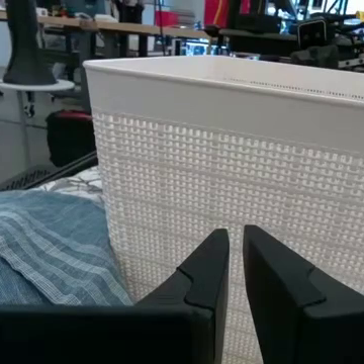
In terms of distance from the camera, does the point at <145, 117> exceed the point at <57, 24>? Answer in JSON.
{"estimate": false}
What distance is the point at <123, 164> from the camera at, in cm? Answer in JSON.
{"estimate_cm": 19.8}
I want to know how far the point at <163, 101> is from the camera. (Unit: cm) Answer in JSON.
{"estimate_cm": 17.0}
